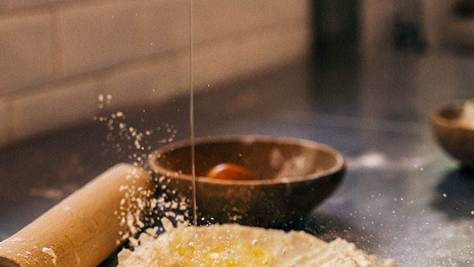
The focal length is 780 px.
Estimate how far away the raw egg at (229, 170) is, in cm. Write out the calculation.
Edge pixels: (206, 174), (251, 175)
Real size ≈ 4.6 cm
Apparent size = √((251 − 206)² + (175 − 174)²) = 45 px
Distance from the camera = focal length × real size / apparent size = 780 × 4.6 / 45 = 79.7 cm
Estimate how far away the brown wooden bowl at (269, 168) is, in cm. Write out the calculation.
Edge pixels: (148, 165), (342, 179)
Real size ≈ 18.9 cm
Apparent size = √((342 − 148)² + (179 − 165)²) = 195 px
Distance from the camera = focal length × real size / apparent size = 780 × 18.9 / 195 = 75.6 cm
